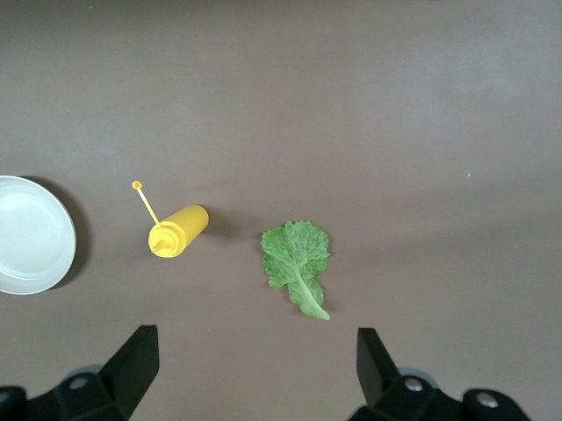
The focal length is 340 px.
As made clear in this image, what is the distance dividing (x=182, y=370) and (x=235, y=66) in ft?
1.746

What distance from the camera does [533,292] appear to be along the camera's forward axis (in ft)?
1.908

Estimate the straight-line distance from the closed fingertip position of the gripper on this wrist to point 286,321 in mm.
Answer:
451

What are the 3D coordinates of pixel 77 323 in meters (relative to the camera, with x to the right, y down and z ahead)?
(-0.365, 0.197, 0.598)

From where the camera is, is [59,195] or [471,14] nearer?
[471,14]

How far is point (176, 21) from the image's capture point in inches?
20.08

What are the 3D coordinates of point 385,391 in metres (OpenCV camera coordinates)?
(0.032, 0.056, 0.106)

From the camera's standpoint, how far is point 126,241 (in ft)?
1.872

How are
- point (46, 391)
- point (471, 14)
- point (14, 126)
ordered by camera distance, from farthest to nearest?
point (46, 391) > point (14, 126) > point (471, 14)

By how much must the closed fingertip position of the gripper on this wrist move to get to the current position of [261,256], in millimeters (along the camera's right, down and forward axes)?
(-26, 15, 410)

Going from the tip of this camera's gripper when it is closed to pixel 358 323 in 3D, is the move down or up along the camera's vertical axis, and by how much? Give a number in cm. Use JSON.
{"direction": "down", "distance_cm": 13.5}

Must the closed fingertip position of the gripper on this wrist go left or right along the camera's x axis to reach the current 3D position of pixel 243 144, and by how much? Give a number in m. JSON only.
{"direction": "left", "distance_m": 0.052}

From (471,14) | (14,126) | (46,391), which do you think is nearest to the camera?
(471,14)

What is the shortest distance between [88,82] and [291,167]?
0.344m

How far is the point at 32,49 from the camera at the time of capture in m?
0.518

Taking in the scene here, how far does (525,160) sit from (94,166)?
697 mm

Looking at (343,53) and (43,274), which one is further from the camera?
(43,274)

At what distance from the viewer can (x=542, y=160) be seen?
0.542 meters

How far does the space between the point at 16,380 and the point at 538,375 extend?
95.0 cm

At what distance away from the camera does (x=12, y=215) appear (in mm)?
557

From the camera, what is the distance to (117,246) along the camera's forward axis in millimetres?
572

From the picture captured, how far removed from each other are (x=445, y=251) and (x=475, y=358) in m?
0.212

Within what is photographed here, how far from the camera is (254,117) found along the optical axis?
53.3 centimetres

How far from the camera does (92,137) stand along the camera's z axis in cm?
54.0

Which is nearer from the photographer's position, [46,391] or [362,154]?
[362,154]

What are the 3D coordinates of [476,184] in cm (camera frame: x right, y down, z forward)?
(31.4, -4.5, 54.9)

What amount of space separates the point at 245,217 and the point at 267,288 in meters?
0.129
